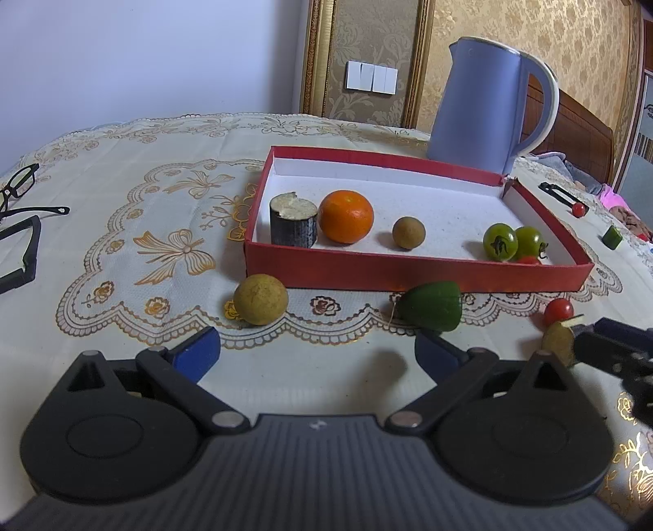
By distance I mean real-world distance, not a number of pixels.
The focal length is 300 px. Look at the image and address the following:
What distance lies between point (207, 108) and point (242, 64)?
0.17 m

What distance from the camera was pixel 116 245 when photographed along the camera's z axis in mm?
205

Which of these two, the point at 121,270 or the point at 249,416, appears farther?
the point at 121,270

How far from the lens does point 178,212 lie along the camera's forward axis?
25.1 centimetres

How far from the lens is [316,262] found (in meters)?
0.18

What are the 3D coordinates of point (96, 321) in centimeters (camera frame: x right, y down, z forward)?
(-13.6, 3.8, 14.7)

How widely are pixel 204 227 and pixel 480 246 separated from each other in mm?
247

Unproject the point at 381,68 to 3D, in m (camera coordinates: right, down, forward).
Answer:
(0.194, -0.585, 0.790)

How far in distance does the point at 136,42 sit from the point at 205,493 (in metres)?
1.02

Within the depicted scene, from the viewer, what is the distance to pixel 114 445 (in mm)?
43

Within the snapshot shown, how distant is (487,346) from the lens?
6.60 inches

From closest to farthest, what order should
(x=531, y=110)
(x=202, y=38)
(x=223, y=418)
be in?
(x=223, y=418) < (x=202, y=38) < (x=531, y=110)

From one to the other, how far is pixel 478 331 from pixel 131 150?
0.49 meters

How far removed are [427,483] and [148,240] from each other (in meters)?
0.24

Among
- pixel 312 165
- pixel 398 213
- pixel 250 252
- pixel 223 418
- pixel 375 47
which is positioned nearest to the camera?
pixel 223 418

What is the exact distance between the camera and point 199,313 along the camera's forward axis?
6.55 inches

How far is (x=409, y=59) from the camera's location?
79.4 centimetres

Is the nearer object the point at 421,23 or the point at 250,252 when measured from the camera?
the point at 250,252

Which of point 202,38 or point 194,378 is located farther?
point 202,38

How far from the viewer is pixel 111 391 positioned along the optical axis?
0.198ft

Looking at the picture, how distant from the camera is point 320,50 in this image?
0.70 metres

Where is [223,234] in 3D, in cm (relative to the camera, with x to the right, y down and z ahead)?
(-7.5, -2.0, 23.1)

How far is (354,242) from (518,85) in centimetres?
38.4
